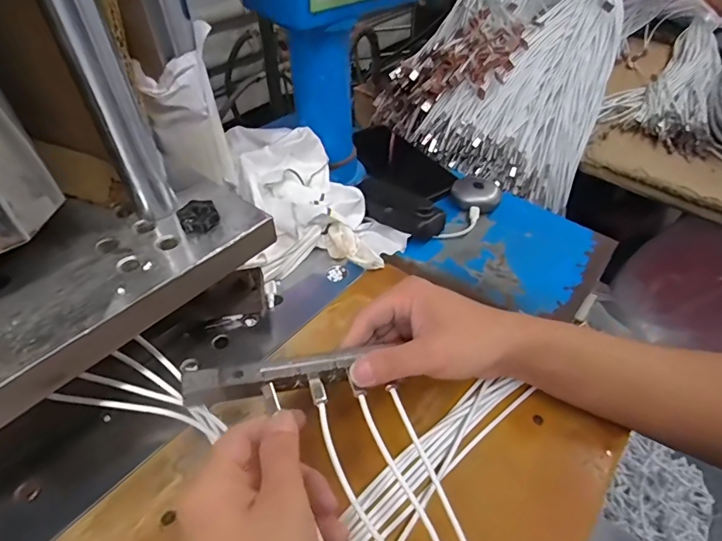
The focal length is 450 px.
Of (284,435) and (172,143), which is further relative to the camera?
(172,143)

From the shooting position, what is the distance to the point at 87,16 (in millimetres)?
238

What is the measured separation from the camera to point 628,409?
0.307 metres

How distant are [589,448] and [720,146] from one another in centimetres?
58.6

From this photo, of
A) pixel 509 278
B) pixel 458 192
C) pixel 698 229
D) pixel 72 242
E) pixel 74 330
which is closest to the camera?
pixel 74 330

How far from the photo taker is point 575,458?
1.043 ft

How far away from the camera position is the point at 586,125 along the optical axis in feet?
2.105

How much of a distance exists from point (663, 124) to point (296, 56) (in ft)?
1.863

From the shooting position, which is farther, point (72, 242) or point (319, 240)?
point (319, 240)

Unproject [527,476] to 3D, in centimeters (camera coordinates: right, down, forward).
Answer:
(12.1, 14.8, 31.5)

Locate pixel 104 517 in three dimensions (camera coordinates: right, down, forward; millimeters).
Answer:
(-156, 152, 297)

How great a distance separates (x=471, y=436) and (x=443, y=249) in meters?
0.206

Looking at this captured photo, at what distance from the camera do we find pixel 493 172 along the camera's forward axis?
2.104 feet

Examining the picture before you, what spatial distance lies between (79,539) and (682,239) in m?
0.853

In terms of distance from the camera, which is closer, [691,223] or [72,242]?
[72,242]

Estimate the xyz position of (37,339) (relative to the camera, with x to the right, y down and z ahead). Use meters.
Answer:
(-0.164, 0.035, 0.250)

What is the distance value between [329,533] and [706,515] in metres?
0.644

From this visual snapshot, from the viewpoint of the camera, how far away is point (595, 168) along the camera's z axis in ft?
2.099

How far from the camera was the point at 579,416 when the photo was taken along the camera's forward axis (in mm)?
327

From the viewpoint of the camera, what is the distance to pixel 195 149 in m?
0.381

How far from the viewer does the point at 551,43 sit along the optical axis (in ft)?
2.048

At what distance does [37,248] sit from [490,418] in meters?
0.319

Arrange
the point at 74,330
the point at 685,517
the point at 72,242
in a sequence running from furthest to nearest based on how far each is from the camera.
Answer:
the point at 685,517
the point at 72,242
the point at 74,330
